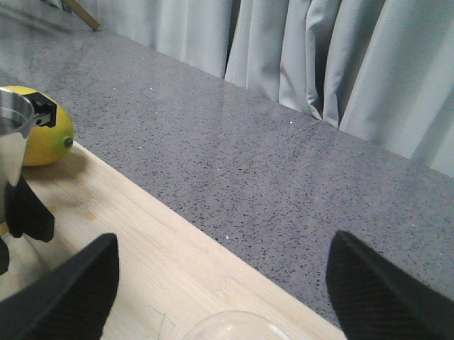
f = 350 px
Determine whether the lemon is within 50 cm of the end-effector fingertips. yes
